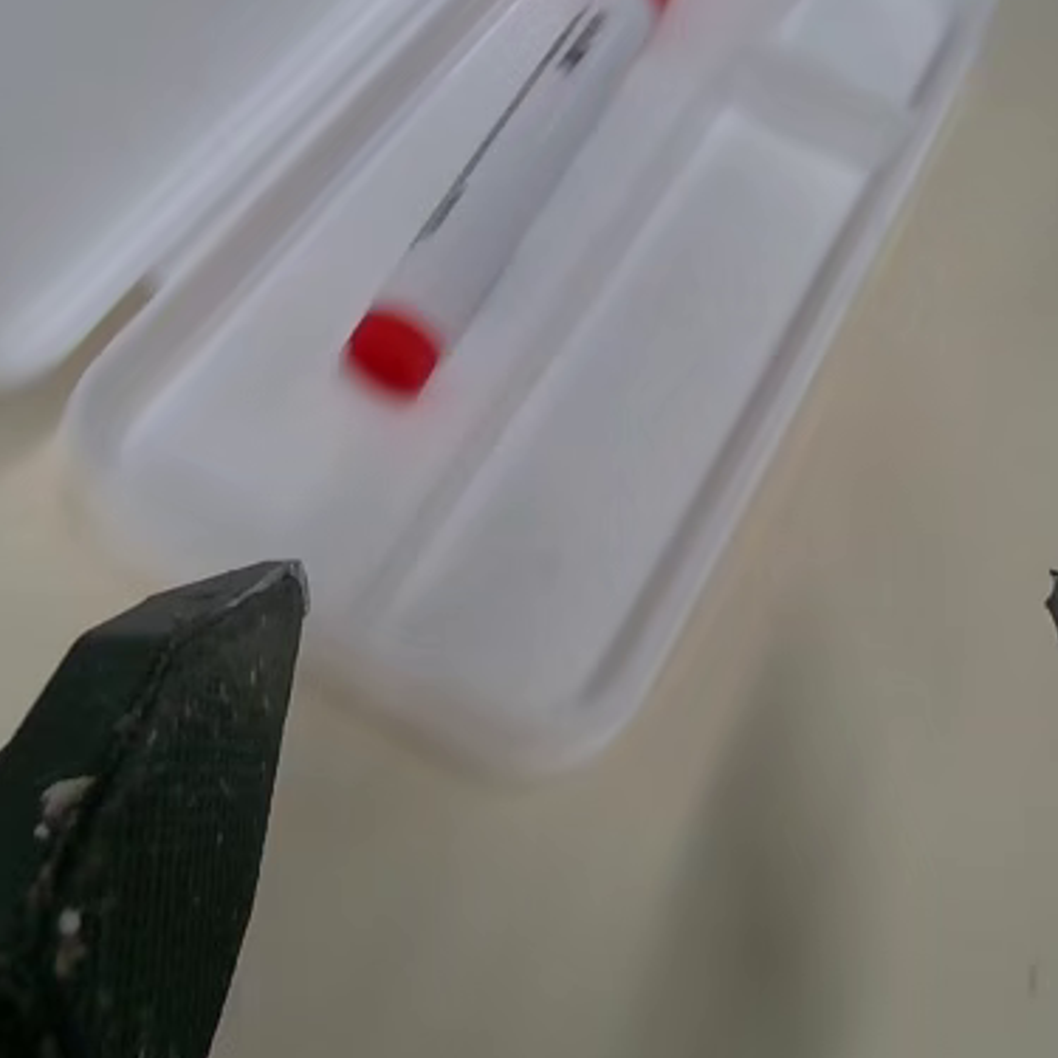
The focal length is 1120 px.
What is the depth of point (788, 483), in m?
0.195
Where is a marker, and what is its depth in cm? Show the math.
Position in the image: (469, 238)
Opposite edges: (497, 123), (565, 168)
Size in pixels = √((565 - 497)² + (168 - 123)²) = 82 px
Physical size ≈ 1.6 cm
Distance = focal length · physical size / size in pixels = 1120 · 1.6 / 82 = 21.9 cm
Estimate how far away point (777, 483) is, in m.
0.195
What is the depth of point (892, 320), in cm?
21.5
